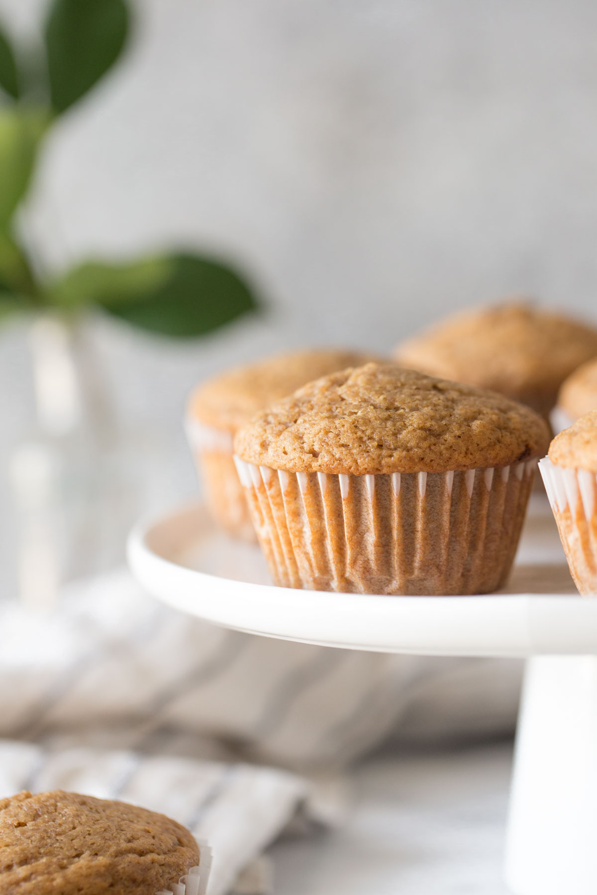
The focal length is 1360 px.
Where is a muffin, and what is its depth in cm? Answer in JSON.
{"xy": [390, 482], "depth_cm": 29.1}
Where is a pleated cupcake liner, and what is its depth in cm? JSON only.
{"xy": [390, 529], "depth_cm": 29.5}
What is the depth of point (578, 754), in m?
0.319
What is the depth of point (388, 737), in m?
0.425
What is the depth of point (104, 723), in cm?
38.8
